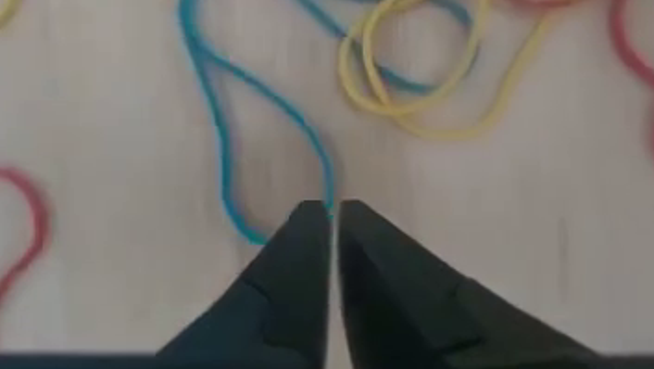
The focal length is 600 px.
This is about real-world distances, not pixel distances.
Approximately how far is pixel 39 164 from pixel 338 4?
9.1 cm

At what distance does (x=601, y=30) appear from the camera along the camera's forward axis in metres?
0.15

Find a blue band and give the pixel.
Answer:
[238,78]

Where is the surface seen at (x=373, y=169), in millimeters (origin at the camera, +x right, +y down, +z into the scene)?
(12, -4, 157)

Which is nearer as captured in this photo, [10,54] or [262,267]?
[262,267]

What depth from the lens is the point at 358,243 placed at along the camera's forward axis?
0.09 metres

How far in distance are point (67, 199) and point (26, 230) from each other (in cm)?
1.5

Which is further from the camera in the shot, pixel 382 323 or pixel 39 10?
pixel 39 10

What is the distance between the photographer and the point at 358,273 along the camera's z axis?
86 millimetres

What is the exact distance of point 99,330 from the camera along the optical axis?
163 mm

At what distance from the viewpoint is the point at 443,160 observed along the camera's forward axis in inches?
6.18

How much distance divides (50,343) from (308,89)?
0.10m

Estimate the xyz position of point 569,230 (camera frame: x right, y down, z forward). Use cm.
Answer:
(6.0, 1.1, 15.9)

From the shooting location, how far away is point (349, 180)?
158mm

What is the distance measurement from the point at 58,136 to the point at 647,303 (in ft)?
0.52

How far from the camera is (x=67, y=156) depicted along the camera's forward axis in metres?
0.16

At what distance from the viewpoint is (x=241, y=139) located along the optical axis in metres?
0.16
